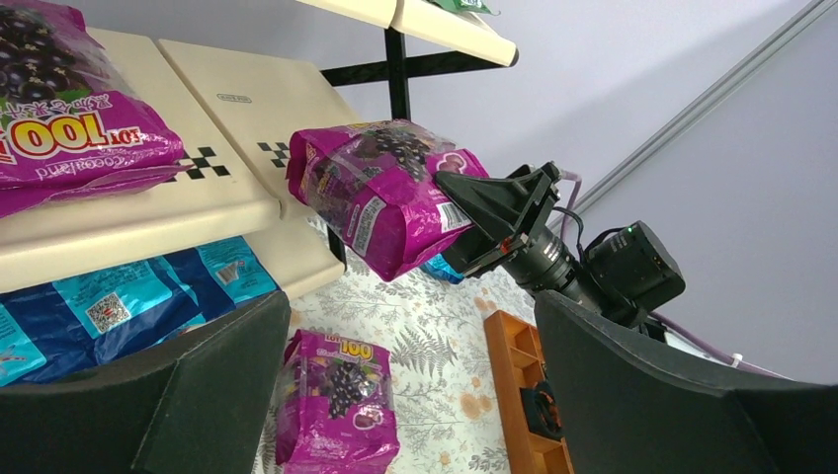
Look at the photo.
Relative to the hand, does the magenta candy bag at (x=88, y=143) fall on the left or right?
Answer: left
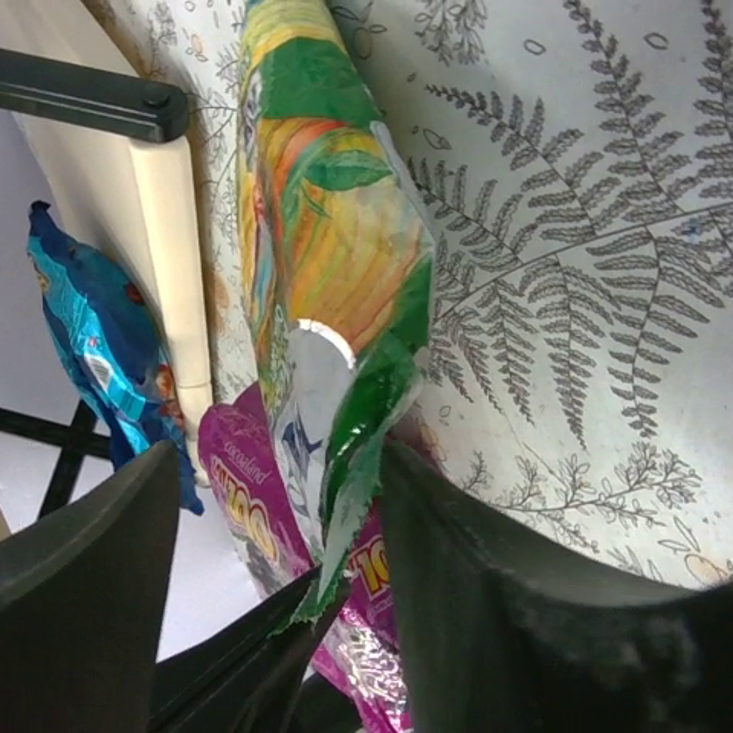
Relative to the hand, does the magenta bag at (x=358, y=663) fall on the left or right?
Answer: right
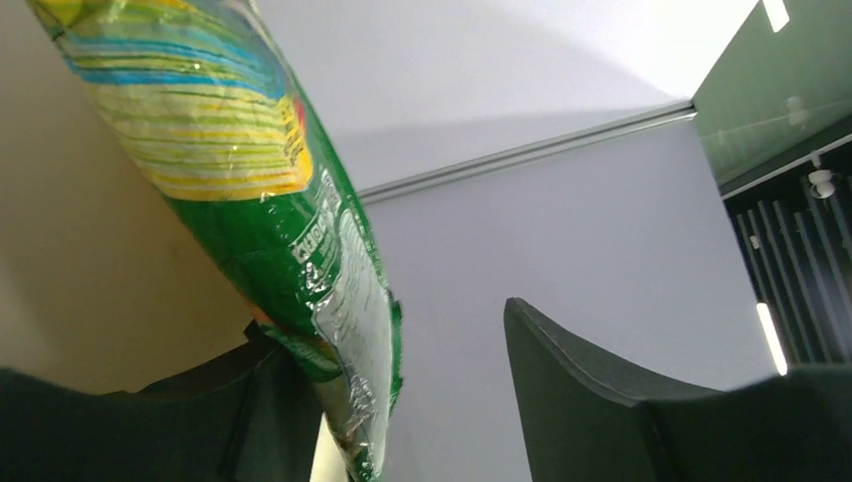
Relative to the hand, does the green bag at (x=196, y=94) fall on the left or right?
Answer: left
